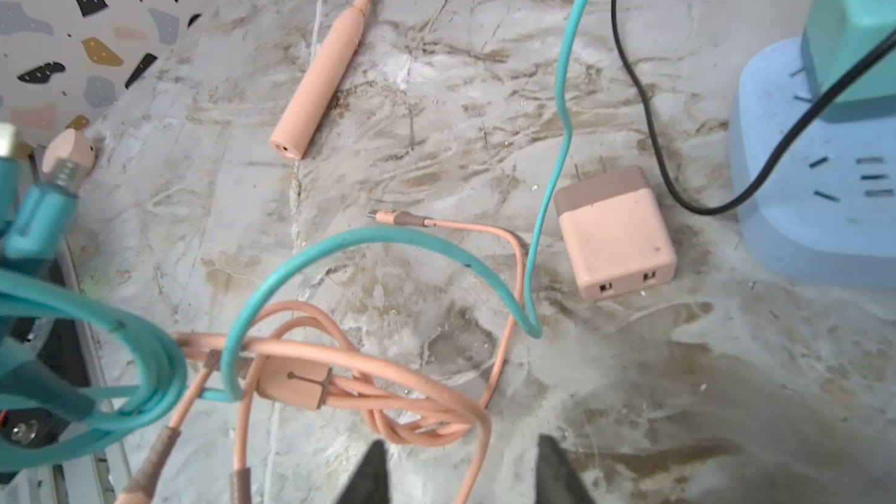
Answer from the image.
### Please estimate the fingertips' distance from the spare brush at (318,69). Spell it out.
Thirty centimetres

### Please estimate the fingertips' distance from the teal adapter at (876,13). Spell it out.
Sixteen centimetres

